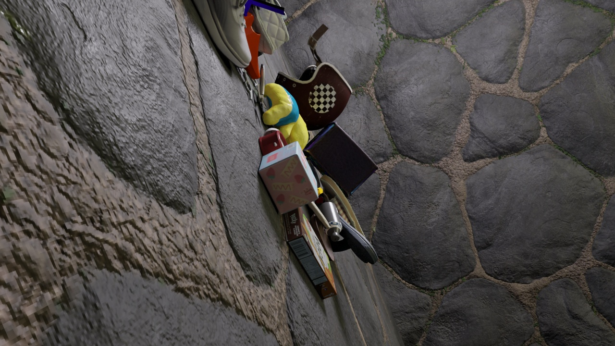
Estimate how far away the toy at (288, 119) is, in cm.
113.0
